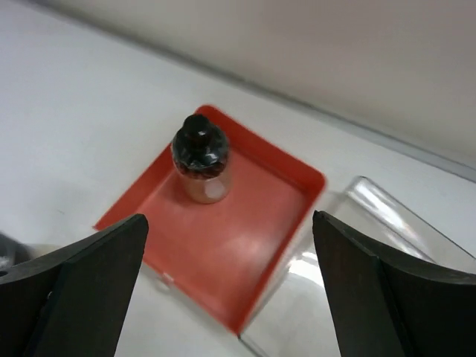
The red tray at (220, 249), left or right of the fingertips, and how much? Reply in plain English.
Answer: The lateral offset of the red tray from the gripper fingertips is 1.7 cm to the left.
How far does the hand need to go straight ahead to be even with the red tray? Reply in plain English.
Answer: The approach-axis offset between the TCP and the red tray is 8.4 cm.
